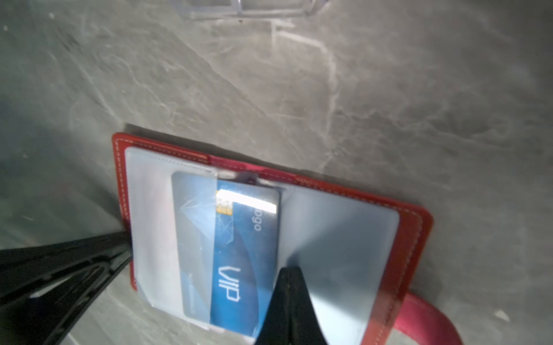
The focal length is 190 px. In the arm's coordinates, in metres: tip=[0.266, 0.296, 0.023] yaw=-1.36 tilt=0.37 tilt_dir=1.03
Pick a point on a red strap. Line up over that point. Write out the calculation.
Red strap: pixel (419, 316)
Going straight down, the gripper lands at: (291, 264)
Offset right in the picture ≈ 0.059 m
Offset up in the picture ≈ -0.010 m
Picture right, in the arm's axes = (cos(yaw), sin(yaw)) = (cos(-1.36), sin(-1.36)) = (0.209, -0.978)
Picture up, in the arm's axes = (-sin(yaw), cos(yaw)) = (0.978, 0.209)
Move = offset right × picture right + offset up × picture up = 0.059 × (0.209, -0.978) + (-0.010) × (0.978, 0.209) = (0.003, -0.060) m
Goal = tip + move = (0.266, 0.296) + (0.003, -0.060) = (0.269, 0.236) m
Length of the move = √(0.003² + (-0.060)²) = 0.060 m
Already lined up (within 0.02 m)? 0.060 ≥ 0.02, so no
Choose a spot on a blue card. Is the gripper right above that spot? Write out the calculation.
Blue card: pixel (239, 254)
Going straight down, the gripper lands at: (291, 264)
Offset right in the picture ≈ -0.025 m
Offset up in the picture ≈ 0.008 m
Picture right, in the arm's axes = (cos(yaw), sin(yaw)) = (cos(-1.36), sin(-1.36)) = (0.209, -0.978)
Picture up, in the arm's axes = (-sin(yaw), cos(yaw)) = (0.978, 0.209)
Move = offset right × picture right + offset up × picture up = -0.025 × (0.209, -0.978) + 0.008 × (0.978, 0.209) = (0.003, 0.026) m
Goal = tip + move = (0.266, 0.296) + (0.003, 0.026) = (0.269, 0.322) m
Length of the move = √(0.003² + 0.026²) = 0.026 m
Lined up (within 0.02 m)? 0.026 ≥ 0.02, so no
